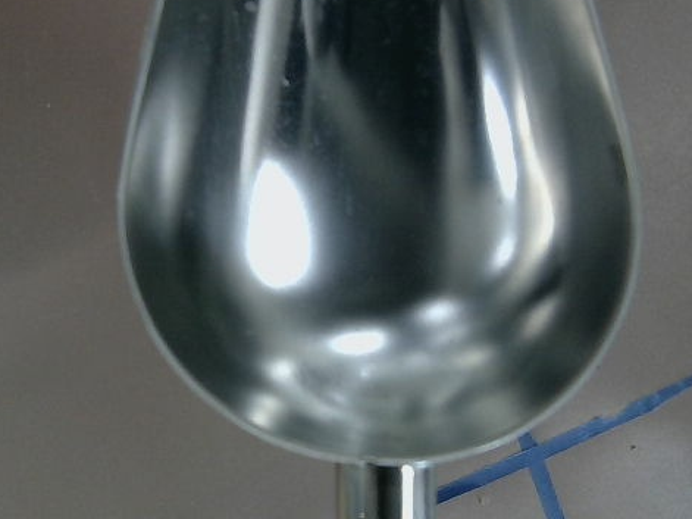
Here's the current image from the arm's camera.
Tell me which of the spot at pixel (96, 96) and the spot at pixel (241, 40) is more distant from the lens.
A) the spot at pixel (241, 40) B) the spot at pixel (96, 96)
=> B) the spot at pixel (96, 96)
Give the depth of the spot at pixel (166, 216) relative to the camera.
A) 9.8 centimetres B) 4.0 centimetres C) 6.3 centimetres D) 15.3 centimetres
=> D) 15.3 centimetres
What's the z-distance of the spot at pixel (87, 47) from the camera?
A) 31.7 centimetres B) 64.4 centimetres
=> A) 31.7 centimetres
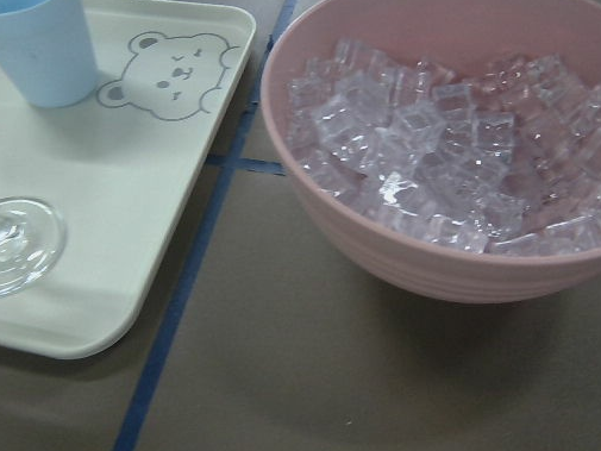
Tell me which of the spot at pixel (489, 401) and the spot at pixel (424, 55) is more distant from the lens.
A) the spot at pixel (489, 401) B) the spot at pixel (424, 55)
=> B) the spot at pixel (424, 55)
Give the depth of the spot at pixel (41, 58) relative to the camera.
A) 70.8 centimetres B) 36.2 centimetres
=> B) 36.2 centimetres
What's the z-distance of the spot at pixel (110, 243) from the camera?
A) 32.7 centimetres B) 21.6 centimetres C) 14.3 centimetres
=> A) 32.7 centimetres
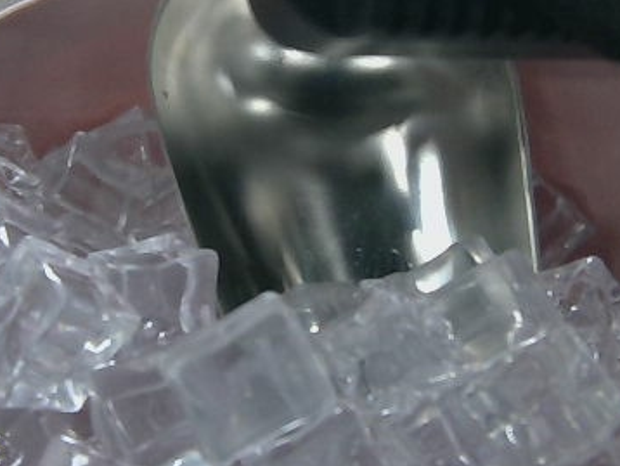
Tell me which of the spot at pixel (187, 416) and the spot at pixel (161, 71) is more distant from the lens.
A) the spot at pixel (161, 71) B) the spot at pixel (187, 416)
=> A) the spot at pixel (161, 71)
Give the depth of the spot at pixel (312, 16) relative to the camera.
A) 39.1 centimetres B) 19.1 centimetres C) 27.3 centimetres D) 13.3 centimetres
=> D) 13.3 centimetres
What's the z-distance of the spot at pixel (383, 101) from the camera?
A) 20.6 centimetres B) 13.8 centimetres
=> A) 20.6 centimetres
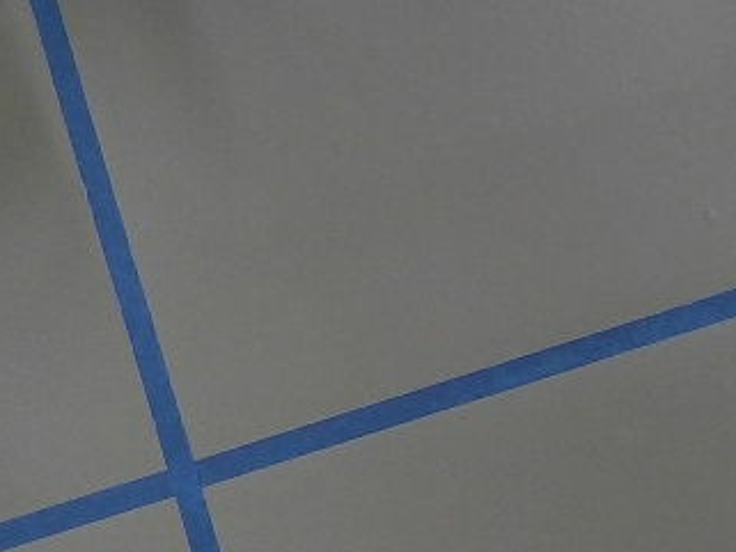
Give the depth of the spot at pixel (388, 454) relative to the camera.
A) 37.3 centimetres B) 70.0 centimetres
=> A) 37.3 centimetres
What's the z-distance of the spot at pixel (700, 273) from the camera?
A) 77.5 centimetres B) 36.7 centimetres C) 53.3 centimetres D) 25.2 centimetres
=> B) 36.7 centimetres
